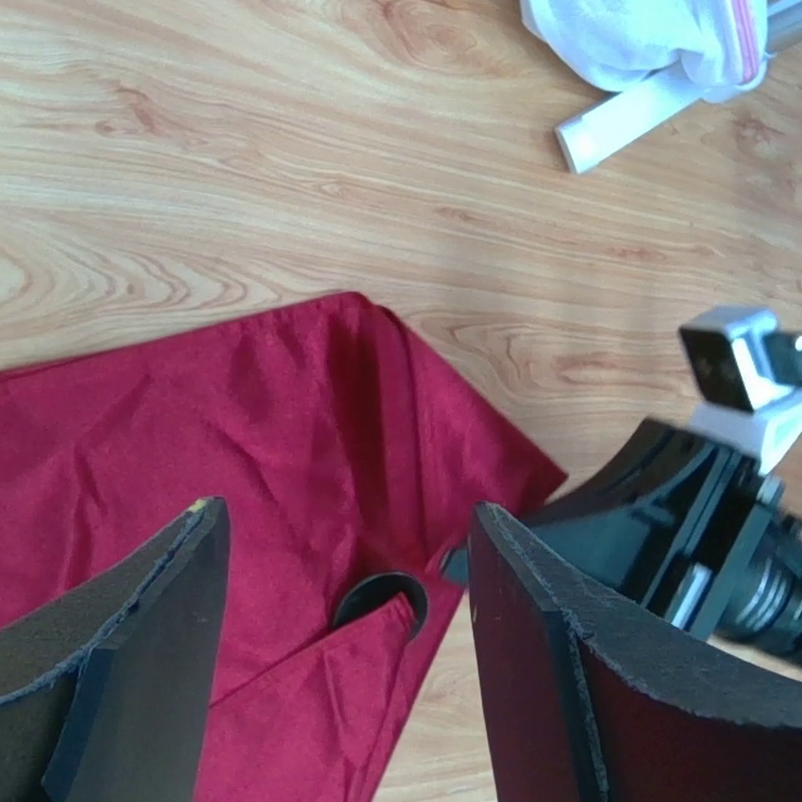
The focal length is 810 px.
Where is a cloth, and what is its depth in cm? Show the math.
Pixel: (630, 20)
Edge pixels: (528, 27), (766, 27)
Size in the image = 766 - 528 = 238 px
True size ≈ 12.9 cm
Depth = focal length × true size / size in the image = 810 × 12.9 / 238 = 43.9 cm
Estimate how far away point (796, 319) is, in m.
0.618
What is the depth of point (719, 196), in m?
0.578
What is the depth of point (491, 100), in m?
0.478
